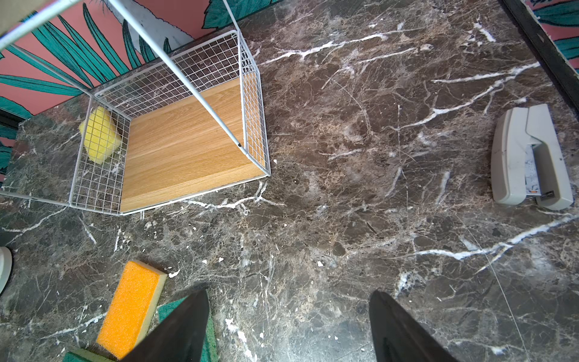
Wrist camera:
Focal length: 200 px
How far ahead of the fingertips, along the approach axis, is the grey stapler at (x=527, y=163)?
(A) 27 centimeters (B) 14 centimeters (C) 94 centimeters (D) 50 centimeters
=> (B)
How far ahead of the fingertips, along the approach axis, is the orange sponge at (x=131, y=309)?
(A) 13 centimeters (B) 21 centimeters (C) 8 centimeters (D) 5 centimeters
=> (A)
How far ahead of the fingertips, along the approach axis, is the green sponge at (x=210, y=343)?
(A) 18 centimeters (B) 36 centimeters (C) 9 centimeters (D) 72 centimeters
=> (C)
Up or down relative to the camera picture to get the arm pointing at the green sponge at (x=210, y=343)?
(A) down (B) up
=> (A)
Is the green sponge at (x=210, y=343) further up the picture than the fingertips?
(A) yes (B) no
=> (B)
